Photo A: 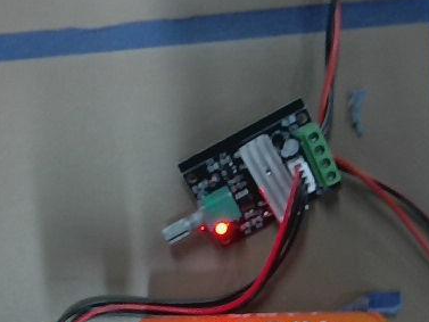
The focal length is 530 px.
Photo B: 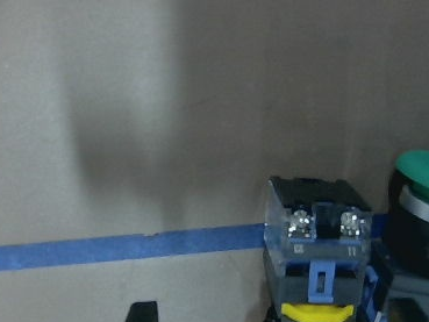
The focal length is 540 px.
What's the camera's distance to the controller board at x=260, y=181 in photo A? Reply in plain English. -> Looks like 18.3 centimetres.
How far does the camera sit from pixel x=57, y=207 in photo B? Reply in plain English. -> I'd estimate 20.3 centimetres.
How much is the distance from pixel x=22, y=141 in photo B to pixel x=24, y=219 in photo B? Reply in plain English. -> Roughly 3.0 centimetres in a straight line.
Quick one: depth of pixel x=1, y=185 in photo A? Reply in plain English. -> Estimated at 19.2 centimetres.
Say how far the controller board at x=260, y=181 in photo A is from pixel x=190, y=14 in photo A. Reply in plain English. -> It's about 6.6 centimetres.
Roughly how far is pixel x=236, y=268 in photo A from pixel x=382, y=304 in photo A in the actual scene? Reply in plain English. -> Close to 5.6 centimetres.
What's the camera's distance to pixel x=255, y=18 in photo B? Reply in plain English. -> I'd estimate 18.9 centimetres.
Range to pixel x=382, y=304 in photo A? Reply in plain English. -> The depth is 19.5 centimetres.
